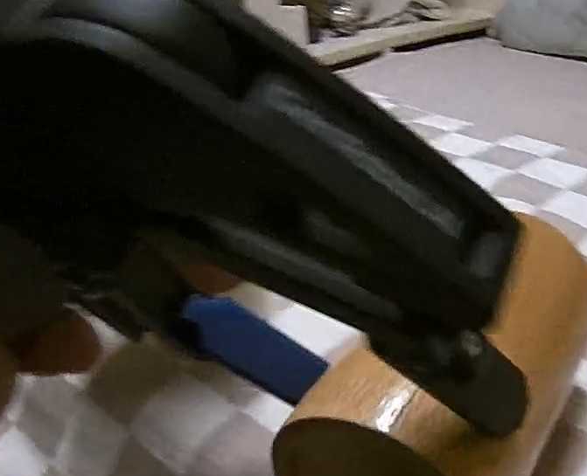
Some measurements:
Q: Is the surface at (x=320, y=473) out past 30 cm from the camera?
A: Nope.
